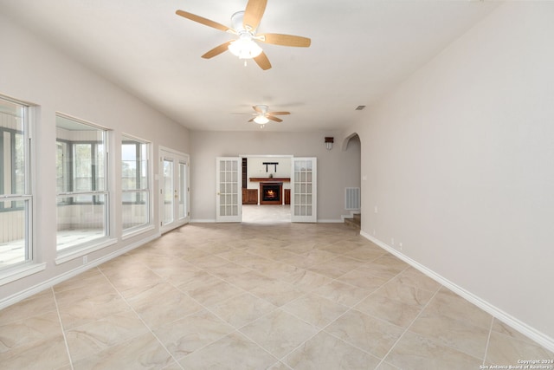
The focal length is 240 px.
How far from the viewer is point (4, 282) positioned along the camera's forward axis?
2.26 meters

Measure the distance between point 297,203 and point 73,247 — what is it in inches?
213

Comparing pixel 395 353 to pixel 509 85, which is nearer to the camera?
pixel 395 353

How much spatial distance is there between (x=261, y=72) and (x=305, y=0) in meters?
1.42

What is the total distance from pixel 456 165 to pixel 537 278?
122cm

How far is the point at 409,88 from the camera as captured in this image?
350cm

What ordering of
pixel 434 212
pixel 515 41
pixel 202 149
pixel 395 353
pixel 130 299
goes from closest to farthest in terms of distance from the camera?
pixel 395 353 → pixel 515 41 → pixel 130 299 → pixel 434 212 → pixel 202 149

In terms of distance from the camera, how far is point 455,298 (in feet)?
8.09

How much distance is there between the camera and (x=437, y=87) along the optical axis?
2.91 metres

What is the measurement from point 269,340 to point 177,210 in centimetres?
529

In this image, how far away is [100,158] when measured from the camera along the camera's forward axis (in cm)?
376

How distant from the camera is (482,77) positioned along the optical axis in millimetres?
2289

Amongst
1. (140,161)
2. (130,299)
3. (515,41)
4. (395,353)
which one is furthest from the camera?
(140,161)

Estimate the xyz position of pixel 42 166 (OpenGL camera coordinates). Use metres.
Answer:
(-2.65, 0.21, -2.67)

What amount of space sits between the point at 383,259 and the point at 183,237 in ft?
13.3

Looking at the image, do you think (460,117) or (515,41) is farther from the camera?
(460,117)

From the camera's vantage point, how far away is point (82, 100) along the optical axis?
320 cm

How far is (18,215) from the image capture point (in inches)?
100.0

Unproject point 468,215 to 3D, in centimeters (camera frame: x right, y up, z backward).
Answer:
(199, -31, -245)

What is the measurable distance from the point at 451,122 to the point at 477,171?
2.17ft

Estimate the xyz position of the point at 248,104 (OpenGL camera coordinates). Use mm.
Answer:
(-593, 1645, -4820)

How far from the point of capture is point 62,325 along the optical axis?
2.00 meters
